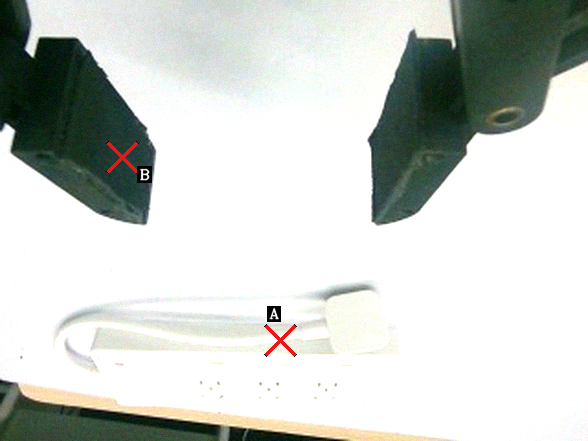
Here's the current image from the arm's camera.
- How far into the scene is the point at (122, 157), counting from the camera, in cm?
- 8.8 cm or so.
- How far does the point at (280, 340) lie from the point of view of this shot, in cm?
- Approximately 27.8 cm.
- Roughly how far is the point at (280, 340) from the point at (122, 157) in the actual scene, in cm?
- Best guess: 21.6 cm.
